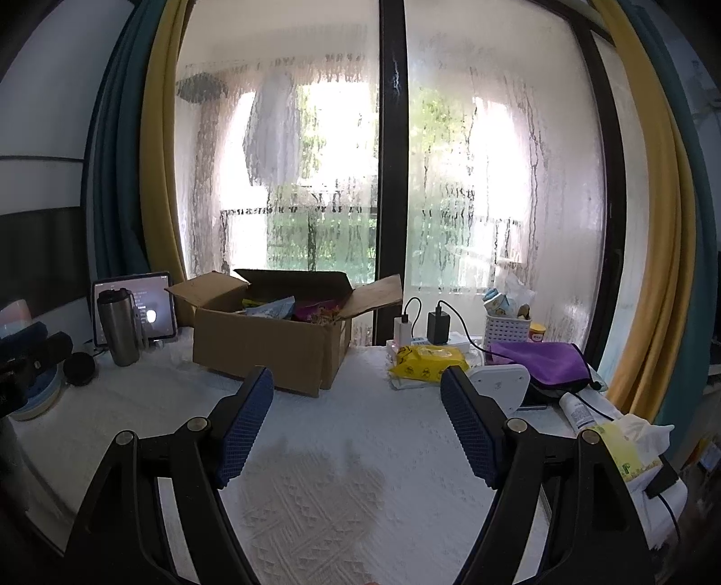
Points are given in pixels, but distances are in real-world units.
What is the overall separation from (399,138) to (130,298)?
0.739m

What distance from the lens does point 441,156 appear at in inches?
25.32

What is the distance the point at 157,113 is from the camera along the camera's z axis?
0.422 meters

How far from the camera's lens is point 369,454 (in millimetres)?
308

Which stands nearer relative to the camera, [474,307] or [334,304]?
[334,304]

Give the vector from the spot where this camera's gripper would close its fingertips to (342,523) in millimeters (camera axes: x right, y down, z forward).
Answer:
(-17, 188, 72)

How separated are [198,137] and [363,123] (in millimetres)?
510

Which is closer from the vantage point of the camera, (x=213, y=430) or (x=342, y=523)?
(x=213, y=430)

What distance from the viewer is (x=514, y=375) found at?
333 mm

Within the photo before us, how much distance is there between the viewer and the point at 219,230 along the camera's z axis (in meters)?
0.730

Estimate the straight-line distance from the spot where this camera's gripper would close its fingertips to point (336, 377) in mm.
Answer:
403

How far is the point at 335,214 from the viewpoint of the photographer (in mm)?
719

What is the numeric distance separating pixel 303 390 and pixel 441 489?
0.261 m

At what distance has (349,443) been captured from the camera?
328 mm

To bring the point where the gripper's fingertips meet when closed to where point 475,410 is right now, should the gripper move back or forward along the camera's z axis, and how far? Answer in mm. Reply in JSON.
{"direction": "back", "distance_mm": 49}

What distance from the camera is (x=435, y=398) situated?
43.2 centimetres

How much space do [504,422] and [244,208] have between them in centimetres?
79.5

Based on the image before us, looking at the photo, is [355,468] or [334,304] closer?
[355,468]

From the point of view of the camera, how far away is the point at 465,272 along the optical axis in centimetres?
71.5

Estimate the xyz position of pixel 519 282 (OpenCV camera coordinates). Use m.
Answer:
(0.365, -0.026, 0.556)

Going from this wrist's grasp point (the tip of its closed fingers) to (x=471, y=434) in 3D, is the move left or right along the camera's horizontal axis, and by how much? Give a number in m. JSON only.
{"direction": "right", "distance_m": 0.037}

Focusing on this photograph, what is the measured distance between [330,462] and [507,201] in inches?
29.46

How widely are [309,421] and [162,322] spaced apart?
1.542 feet

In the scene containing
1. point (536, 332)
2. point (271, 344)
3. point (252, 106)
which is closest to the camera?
point (271, 344)

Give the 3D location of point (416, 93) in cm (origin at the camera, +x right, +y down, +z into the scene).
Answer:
(15.7, -54.7, 60.0)

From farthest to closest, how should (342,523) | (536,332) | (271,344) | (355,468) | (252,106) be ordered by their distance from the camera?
(252,106) > (536,332) > (271,344) > (355,468) > (342,523)

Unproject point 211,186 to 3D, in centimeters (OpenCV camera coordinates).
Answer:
(-44.0, -32.2, 69.6)
